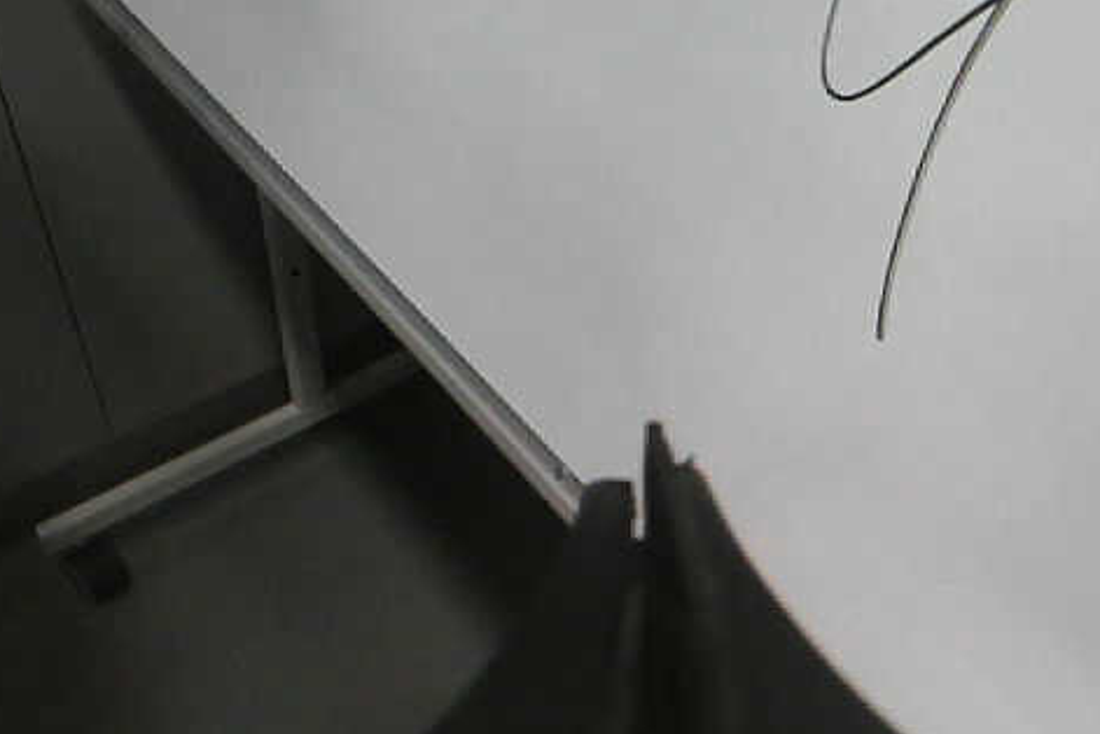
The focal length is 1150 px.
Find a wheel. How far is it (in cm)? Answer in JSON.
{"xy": [94, 566], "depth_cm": 118.2}
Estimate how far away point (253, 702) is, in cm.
113.1
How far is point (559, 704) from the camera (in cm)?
7.4
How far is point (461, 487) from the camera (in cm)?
134.0
